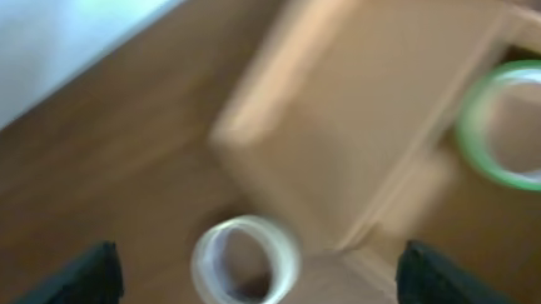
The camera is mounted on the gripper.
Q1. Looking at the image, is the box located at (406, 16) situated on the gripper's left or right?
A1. right

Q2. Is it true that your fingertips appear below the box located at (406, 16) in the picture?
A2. yes

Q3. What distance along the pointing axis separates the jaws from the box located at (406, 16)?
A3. 0.240 meters

